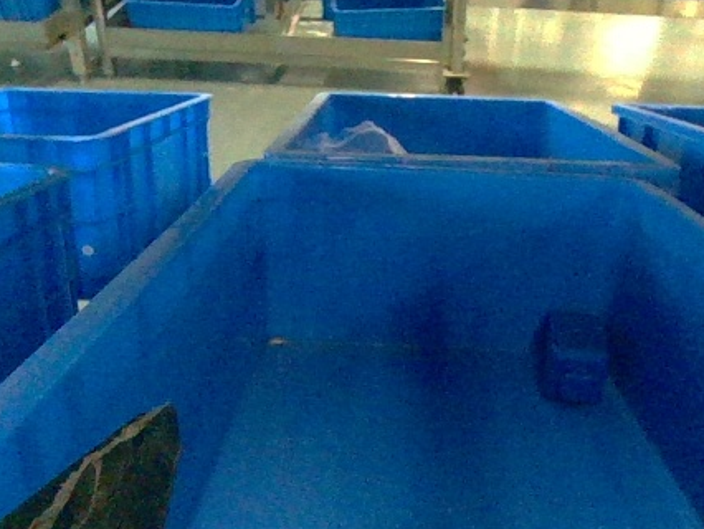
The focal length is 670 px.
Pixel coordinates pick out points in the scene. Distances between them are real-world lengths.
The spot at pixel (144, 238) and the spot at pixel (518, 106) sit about 0.556 m from each other.
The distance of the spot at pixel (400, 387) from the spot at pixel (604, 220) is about 0.208 m.
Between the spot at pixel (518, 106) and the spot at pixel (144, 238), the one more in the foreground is the spot at pixel (144, 238).
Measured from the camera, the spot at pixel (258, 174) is 0.527 m away.
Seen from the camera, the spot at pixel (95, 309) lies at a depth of 0.264 m.
